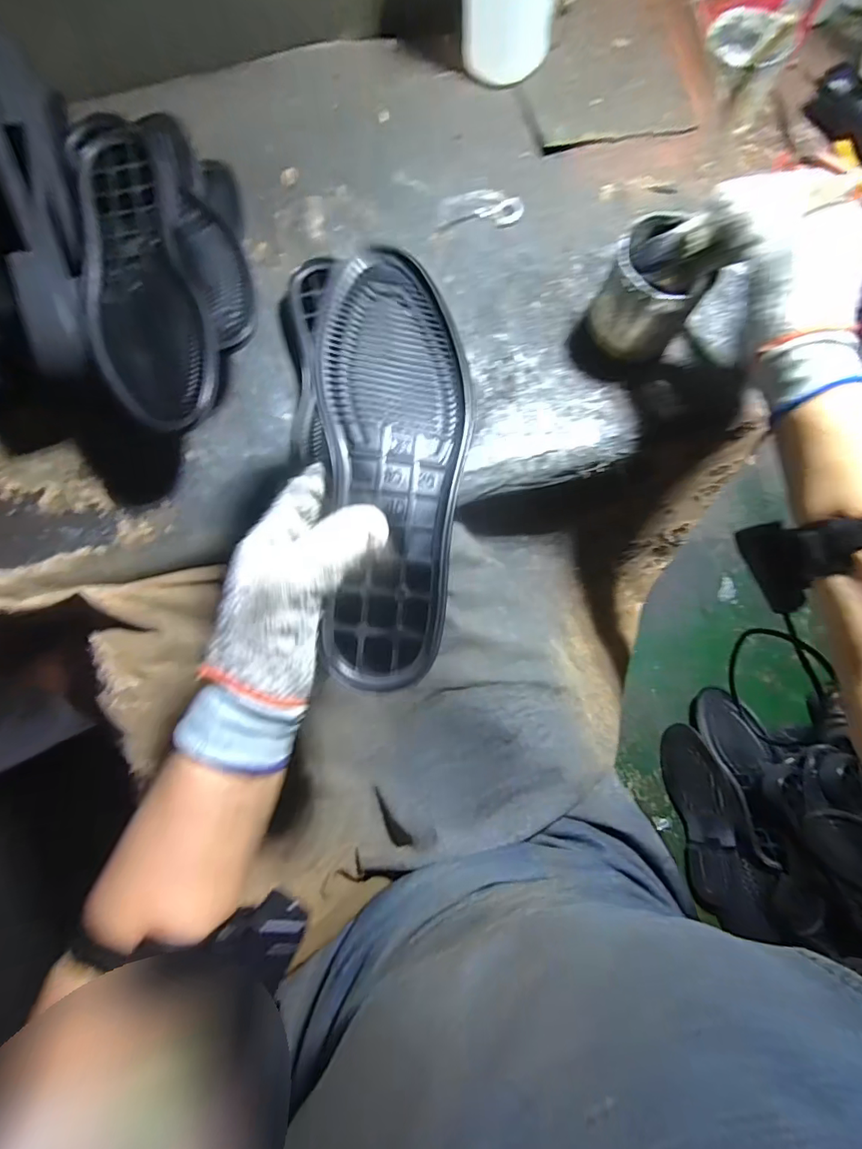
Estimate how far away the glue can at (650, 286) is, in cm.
43.3
